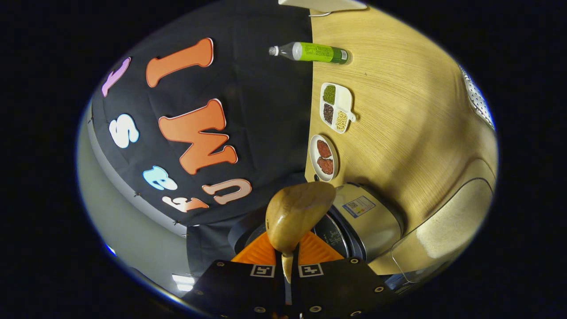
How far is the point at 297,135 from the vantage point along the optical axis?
687 millimetres

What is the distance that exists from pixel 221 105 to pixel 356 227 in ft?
1.927

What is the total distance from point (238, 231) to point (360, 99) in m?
0.433

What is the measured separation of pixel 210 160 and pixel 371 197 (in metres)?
0.661

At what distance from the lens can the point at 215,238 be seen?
0.910 meters

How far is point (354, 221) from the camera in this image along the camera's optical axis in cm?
20.3

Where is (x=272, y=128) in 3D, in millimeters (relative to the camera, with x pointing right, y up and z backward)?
(-54, 175, -616)

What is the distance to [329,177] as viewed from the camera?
1.823 feet

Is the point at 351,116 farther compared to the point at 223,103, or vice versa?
the point at 223,103

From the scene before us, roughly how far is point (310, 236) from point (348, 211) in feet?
0.496

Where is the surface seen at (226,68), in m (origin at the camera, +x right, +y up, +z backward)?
(-0.205, 0.379, -0.361)

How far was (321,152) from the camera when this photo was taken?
0.572 metres

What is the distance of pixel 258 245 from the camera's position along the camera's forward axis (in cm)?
9.6

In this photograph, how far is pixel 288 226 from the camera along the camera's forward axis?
0.082 meters

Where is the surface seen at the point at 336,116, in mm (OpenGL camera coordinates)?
(165, 166, -406)

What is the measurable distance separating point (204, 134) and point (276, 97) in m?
0.343

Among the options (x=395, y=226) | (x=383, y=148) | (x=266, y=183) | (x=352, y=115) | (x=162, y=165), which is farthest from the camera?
(x=266, y=183)

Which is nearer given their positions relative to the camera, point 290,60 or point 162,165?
point 290,60

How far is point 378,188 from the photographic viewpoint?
32.3 centimetres

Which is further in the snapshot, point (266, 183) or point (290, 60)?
point (266, 183)

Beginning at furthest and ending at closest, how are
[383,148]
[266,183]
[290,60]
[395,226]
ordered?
1. [266,183]
2. [290,60]
3. [383,148]
4. [395,226]

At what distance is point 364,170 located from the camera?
37.3 centimetres

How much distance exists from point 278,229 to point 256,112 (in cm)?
54.7
